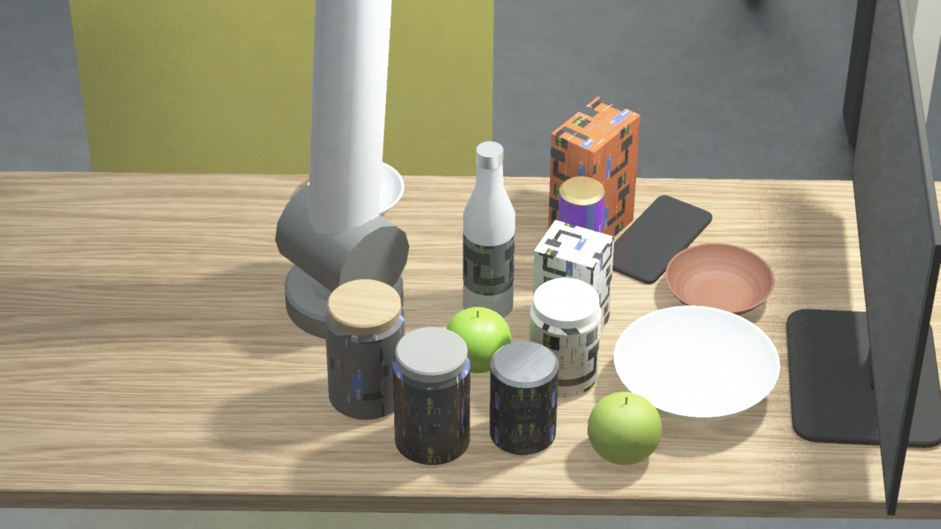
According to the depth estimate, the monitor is 2.23 m from the camera.
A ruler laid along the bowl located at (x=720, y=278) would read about 0.13 m.
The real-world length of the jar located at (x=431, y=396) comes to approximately 0.15 m.
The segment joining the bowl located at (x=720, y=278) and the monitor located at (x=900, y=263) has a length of 0.44 m.
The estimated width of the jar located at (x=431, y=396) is 0.08 m.
